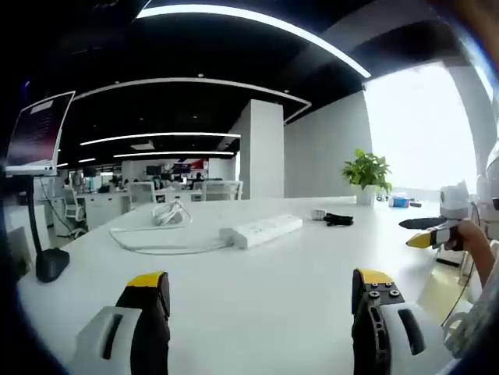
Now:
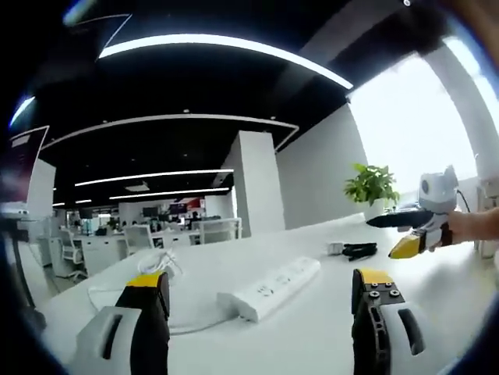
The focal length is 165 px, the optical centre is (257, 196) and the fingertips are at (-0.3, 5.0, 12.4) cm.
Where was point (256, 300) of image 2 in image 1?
[247, 233]
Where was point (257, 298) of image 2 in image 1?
[249, 232]
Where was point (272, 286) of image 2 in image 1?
[261, 227]
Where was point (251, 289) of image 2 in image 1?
[245, 226]
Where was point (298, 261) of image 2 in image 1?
[284, 216]
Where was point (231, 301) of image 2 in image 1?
[230, 234]
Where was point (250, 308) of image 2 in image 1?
[243, 238]
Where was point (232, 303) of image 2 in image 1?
[230, 235]
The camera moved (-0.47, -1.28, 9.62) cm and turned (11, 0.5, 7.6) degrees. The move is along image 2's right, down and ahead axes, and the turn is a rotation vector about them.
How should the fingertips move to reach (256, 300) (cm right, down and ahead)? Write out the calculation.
Match in image 1: (247, 233)
Lens distortion: too large to triangulate
Depth ≈ 19.3 cm
Right of the camera ≈ -0.2 cm
Down from the camera ≈ 14.0 cm
Offset = (right, down, depth) − fingertips = (-0.2, 14.0, 19.3) − (-0.3, 5.0, 12.4) = (0.1, 9.0, 6.9) cm
Between the fingers? no
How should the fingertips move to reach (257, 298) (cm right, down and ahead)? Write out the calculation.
Match in image 1: (249, 232)
Lens distortion: too large to triangulate
Depth ≈ 19.6 cm
Right of the camera ≈ 0.1 cm
Down from the camera ≈ 13.9 cm
Offset = (right, down, depth) − fingertips = (0.1, 13.9, 19.6) − (-0.3, 5.0, 12.4) = (0.4, 8.9, 7.2) cm
Between the fingers? no
